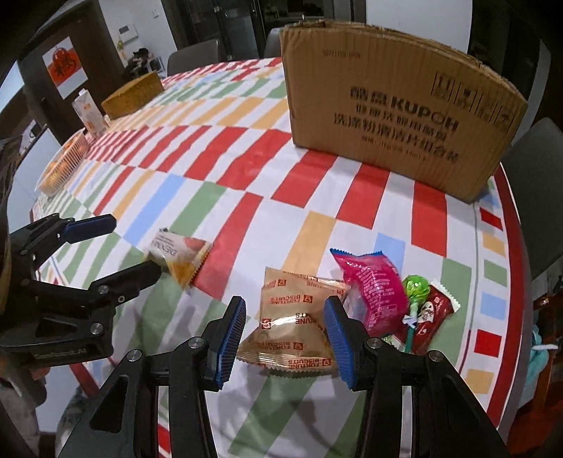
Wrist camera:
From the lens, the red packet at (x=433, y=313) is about 4.8 inches away.
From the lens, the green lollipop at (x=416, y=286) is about 5.2 inches away.
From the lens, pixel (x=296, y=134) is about 9.4 inches away.
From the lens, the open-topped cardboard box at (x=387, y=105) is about 6.0 inches away.
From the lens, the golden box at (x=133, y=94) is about 18.8 inches away.
